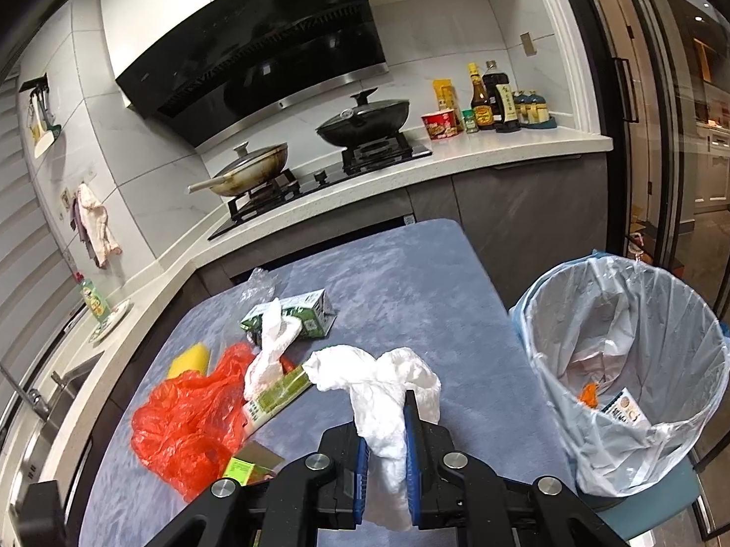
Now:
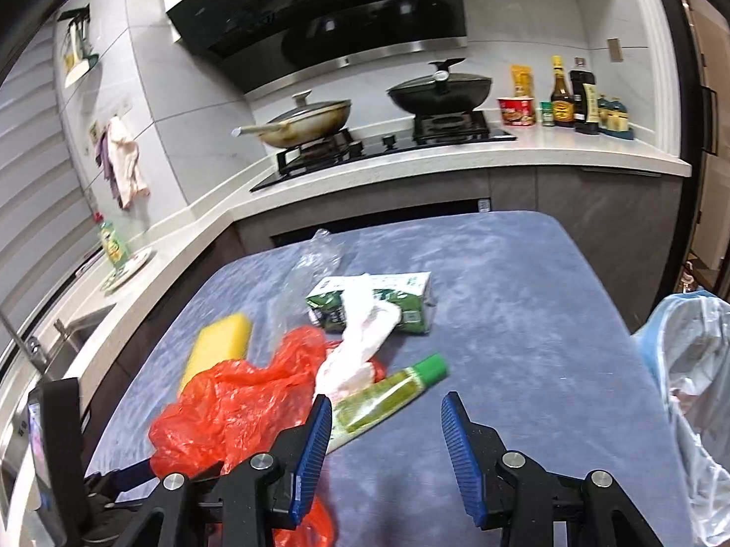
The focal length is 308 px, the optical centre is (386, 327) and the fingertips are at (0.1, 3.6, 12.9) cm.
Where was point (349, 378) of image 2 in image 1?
[263, 373]
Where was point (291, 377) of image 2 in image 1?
[227, 378]
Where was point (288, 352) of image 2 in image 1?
[223, 362]
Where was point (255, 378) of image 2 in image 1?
[202, 382]
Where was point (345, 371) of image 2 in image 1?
[261, 369]
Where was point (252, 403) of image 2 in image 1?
[201, 398]
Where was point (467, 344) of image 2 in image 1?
[355, 339]
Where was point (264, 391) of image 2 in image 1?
[208, 390]
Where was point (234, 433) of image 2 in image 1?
[187, 418]
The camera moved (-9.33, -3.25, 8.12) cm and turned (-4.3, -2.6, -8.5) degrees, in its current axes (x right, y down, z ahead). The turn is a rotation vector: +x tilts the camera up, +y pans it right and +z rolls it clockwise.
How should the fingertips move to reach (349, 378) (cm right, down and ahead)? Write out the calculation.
Same point in image 1: (263, 373)
Lens distortion: too large to triangulate
Estimated depth ≈ 24.2 cm
Right of the camera = (x - centre x) × depth / focal length = (349 - 386) × 24.2 / 308 = -2.9 cm
Down from the camera = (y - centre y) × depth / focal length = (378 - 327) × 24.2 / 308 = 4.0 cm
From the fingertips = (right, down, depth) - fingertips = (-2.9, 4.0, 24.2) - (0.1, 3.6, 12.9) = (-3.0, 0.4, 11.3) cm
Would closing now pinch that exact spot? no
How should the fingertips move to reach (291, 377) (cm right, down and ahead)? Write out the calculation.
Same point in image 1: (227, 378)
Lens distortion: too large to triangulate
Estimated depth ≈ 24.0 cm
Right of the camera ≈ -7.7 cm
Down from the camera ≈ 4.0 cm
From the fingertips = (right, down, depth) - fingertips = (-7.7, 4.0, 24.0) - (0.1, 3.6, 12.9) = (-7.8, 0.4, 11.1) cm
Would closing now pinch that exact spot? no
